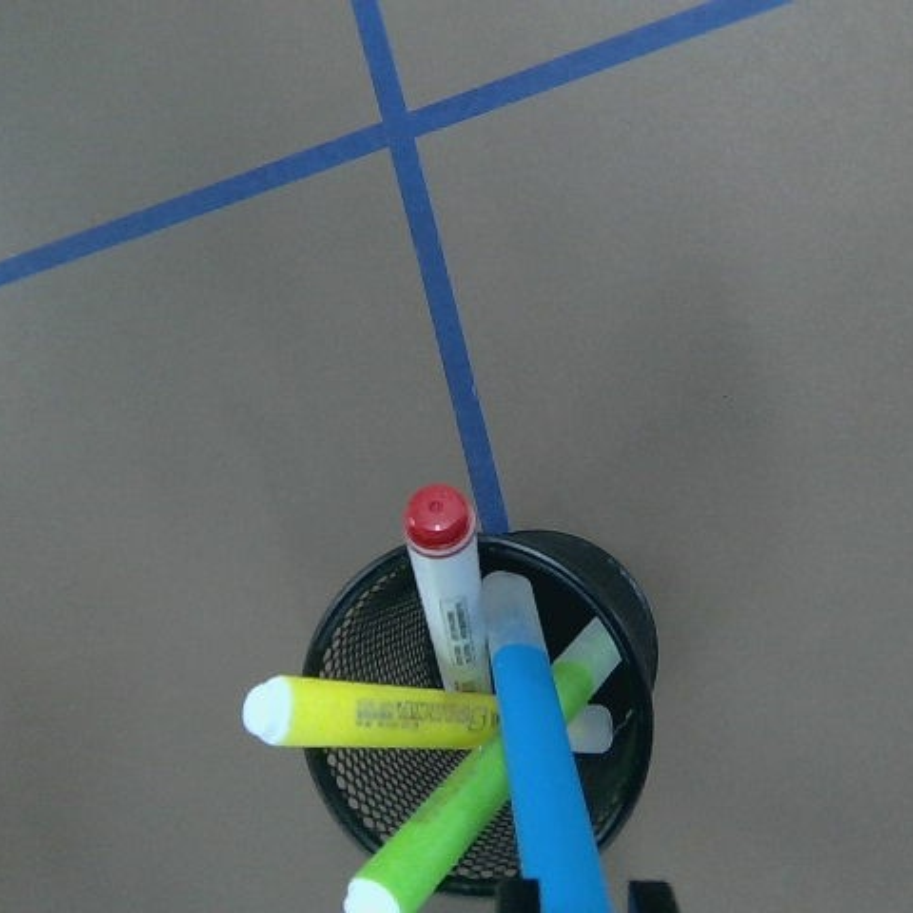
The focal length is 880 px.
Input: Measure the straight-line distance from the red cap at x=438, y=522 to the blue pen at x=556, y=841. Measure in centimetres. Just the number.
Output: 7.0
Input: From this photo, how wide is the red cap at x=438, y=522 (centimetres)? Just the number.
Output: 1.5
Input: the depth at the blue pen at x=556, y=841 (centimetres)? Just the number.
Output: 17.5
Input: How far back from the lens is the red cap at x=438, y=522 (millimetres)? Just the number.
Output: 196
